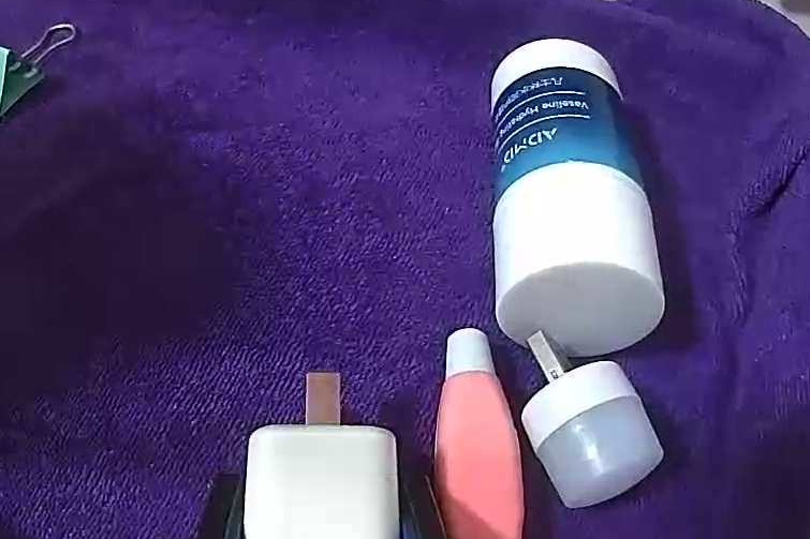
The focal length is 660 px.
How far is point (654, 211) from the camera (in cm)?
15.9
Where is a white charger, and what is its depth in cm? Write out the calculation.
Position in the image: (318, 480)
Edges: (244, 496), (398, 496)
Span in the image = 398 - 244 = 154 px
Real span ~ 2.5 cm
Distance from the camera = focal length * real span / span in the image = 660 * 2.5 / 154 = 10.7 cm
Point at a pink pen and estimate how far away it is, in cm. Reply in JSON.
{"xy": [479, 466], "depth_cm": 12.0}
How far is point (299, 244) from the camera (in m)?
0.164
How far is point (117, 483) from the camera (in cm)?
13.5
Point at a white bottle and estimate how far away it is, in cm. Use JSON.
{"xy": [574, 224], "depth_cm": 11.9}
